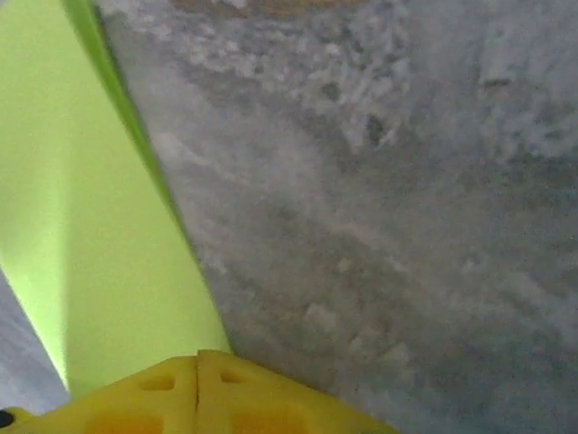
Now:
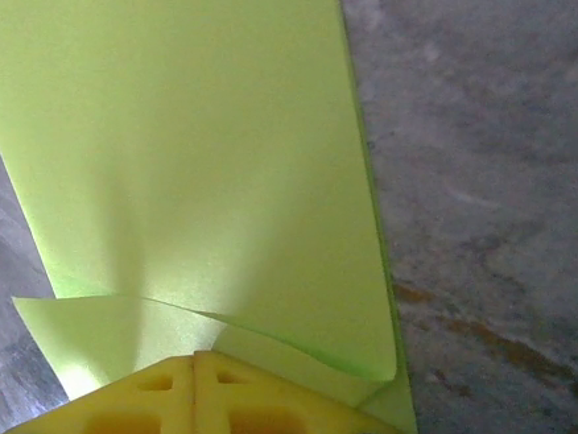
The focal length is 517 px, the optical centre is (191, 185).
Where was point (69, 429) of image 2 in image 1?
on the gripper
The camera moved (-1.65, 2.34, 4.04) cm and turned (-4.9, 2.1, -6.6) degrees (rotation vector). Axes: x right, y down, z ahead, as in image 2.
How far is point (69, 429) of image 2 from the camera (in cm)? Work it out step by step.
Same point in image 1: it moves with the camera, so can't triangulate
Depth ≈ 6.6 cm
